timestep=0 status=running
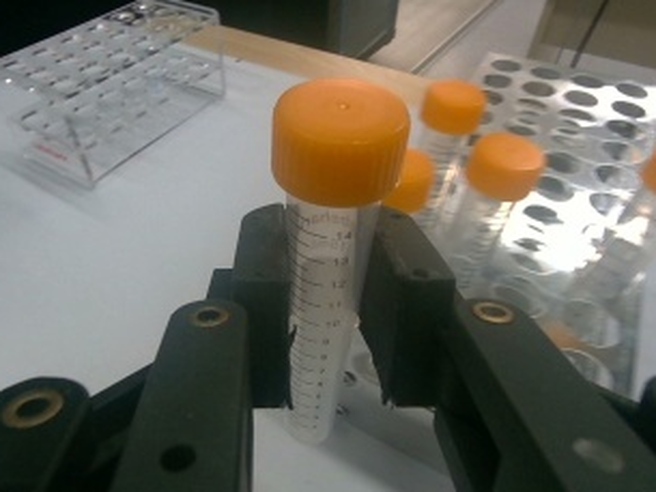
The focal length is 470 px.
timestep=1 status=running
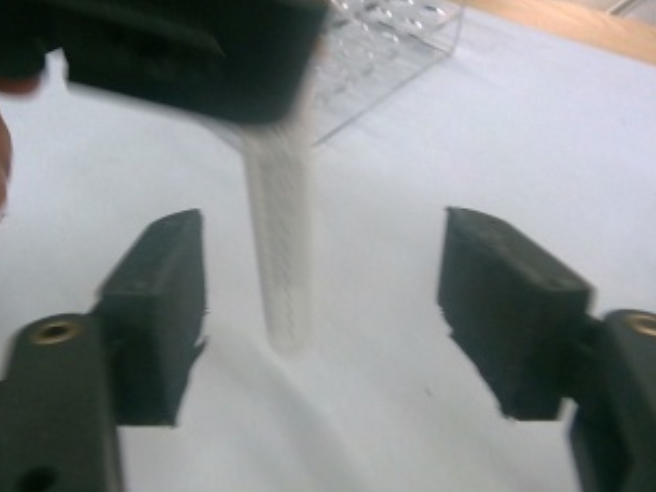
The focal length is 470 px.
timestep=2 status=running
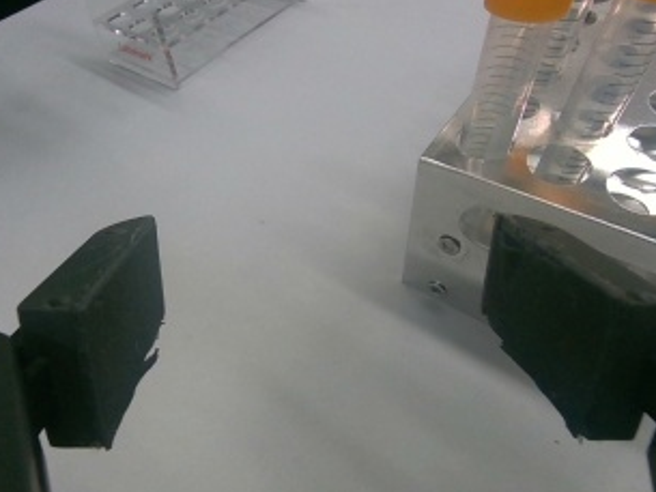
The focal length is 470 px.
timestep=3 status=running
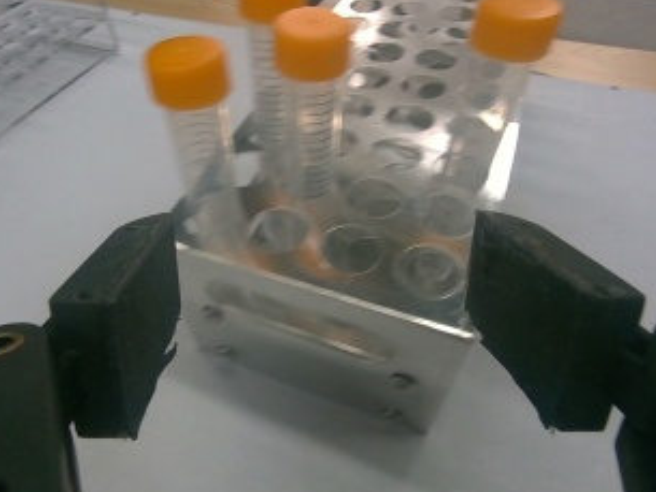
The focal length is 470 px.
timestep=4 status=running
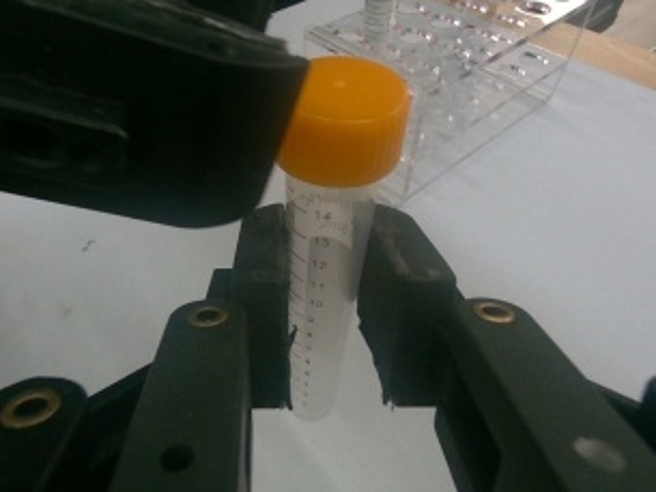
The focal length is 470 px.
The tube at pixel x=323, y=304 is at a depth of 9.1cm.
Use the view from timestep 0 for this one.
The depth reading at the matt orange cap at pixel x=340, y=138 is 5.7cm.
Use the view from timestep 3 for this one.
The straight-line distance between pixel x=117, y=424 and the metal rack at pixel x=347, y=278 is 7.8cm.
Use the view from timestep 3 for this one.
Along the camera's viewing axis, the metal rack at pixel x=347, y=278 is 13.6cm out.
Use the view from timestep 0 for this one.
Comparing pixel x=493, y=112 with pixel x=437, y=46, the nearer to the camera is pixel x=493, y=112.
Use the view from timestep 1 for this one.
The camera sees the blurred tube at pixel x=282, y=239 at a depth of 11.8cm.
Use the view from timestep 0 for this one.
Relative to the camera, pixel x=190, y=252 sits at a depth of 27.9cm.
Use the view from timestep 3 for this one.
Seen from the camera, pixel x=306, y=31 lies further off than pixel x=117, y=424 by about 4.6cm.
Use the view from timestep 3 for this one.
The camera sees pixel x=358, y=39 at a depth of 22.8cm.
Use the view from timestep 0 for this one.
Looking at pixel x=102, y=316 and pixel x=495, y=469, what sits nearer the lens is pixel x=495, y=469.
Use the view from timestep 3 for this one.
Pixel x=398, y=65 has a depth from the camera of 21.1cm.
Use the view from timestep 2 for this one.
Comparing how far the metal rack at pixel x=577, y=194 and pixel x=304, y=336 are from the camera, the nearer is the metal rack at pixel x=577, y=194.
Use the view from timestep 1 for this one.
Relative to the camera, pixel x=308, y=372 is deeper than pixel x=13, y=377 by 12.7cm.
